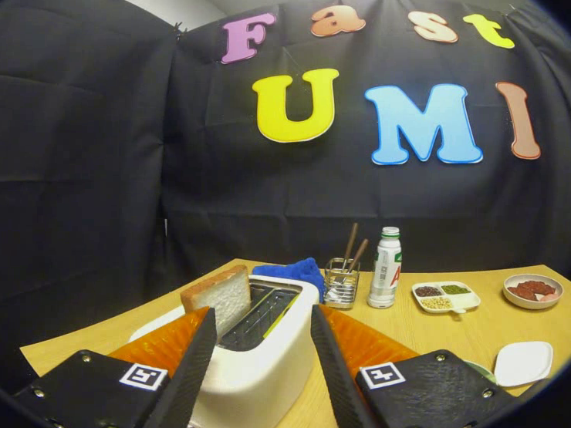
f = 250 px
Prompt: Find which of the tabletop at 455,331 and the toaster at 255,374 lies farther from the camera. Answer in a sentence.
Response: The tabletop is deeper.

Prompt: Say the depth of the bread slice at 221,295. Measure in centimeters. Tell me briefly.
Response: Approximately 21 cm.

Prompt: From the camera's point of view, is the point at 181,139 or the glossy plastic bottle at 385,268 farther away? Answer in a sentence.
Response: The point at 181,139 is the more distant one.

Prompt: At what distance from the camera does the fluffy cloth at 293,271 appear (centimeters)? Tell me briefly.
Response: Roughly 59 cm from the viewpoint.

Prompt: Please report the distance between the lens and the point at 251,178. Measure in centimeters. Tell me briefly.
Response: Estimated at 86 cm.

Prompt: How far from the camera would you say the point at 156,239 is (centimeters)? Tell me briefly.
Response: Close to 99 cm.

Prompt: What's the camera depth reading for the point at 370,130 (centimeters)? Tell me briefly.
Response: 72 cm, roughly.

